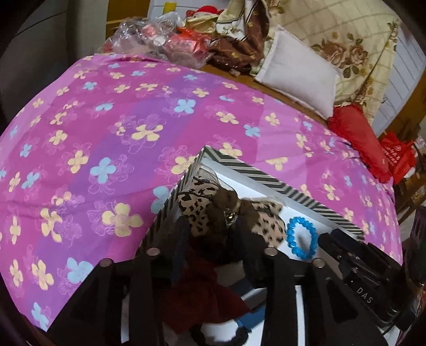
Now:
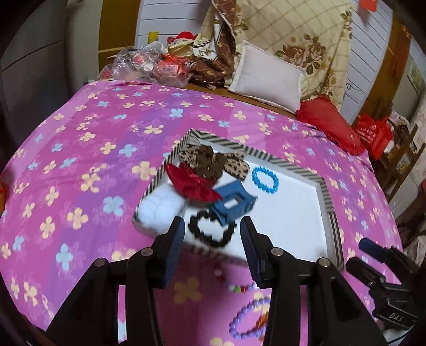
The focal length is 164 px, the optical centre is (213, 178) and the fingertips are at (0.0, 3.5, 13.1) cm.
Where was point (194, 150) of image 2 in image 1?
[205, 189]
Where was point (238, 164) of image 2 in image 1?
[272, 225]
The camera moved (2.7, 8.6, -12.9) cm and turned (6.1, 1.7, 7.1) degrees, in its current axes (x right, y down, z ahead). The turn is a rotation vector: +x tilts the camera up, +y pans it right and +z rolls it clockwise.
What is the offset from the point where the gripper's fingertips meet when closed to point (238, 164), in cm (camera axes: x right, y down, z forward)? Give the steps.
Match in image 1: (272, 225)
Lens distortion: small
With the camera's turn undone = (272, 225) rotated by (-6.1, -1.7, -7.1) degrees = (275, 236)
Disparity in y = 236 - 164 = 72 px
Pixels from centre = 236 - 178 = 58 px
Depth = (focal length * move down - pixels from centre * move ahead) / disparity = (164 * 8.6 - 58 * (-12.9)) / 72 = (1410.4 - (-748.2)) / 72 = 2158.6 / 72 = 30.0 cm
Right of the camera ~ 4.7 cm
Down from the camera ~ -2.7 cm
Offset = (right, down, depth) - fingertips = (4.7, -2.7, 30.0) - (0.0, 3.5, 13.1) = (4.7, -6.2, 16.9) cm
Between the fingers? no
